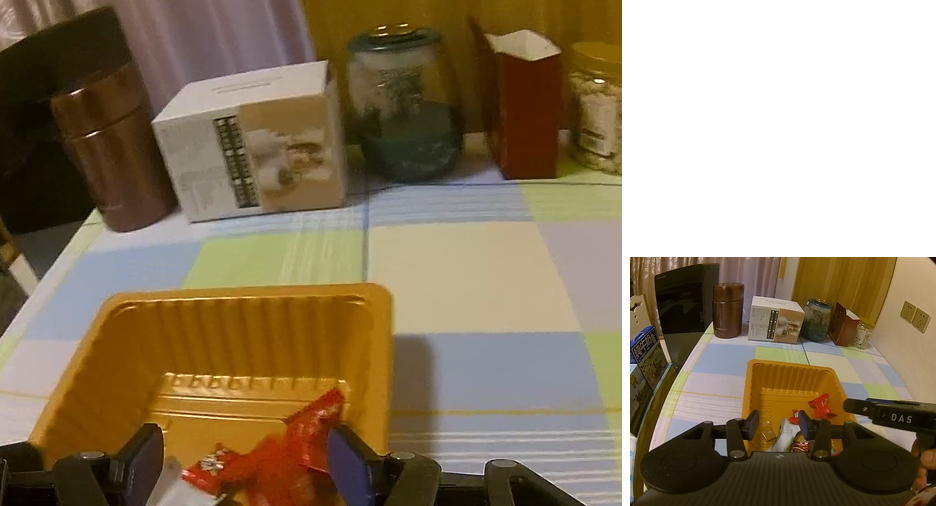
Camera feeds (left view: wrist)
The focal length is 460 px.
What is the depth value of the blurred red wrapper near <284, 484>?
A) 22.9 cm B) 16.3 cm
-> A
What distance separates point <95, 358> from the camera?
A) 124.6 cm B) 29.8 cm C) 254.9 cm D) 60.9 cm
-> B
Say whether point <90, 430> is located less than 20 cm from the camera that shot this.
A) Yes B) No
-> B
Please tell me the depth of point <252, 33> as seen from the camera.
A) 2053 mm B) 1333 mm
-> B
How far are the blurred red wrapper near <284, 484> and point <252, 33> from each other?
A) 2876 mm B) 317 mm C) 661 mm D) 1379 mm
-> D
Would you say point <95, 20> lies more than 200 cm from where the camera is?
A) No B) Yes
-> A
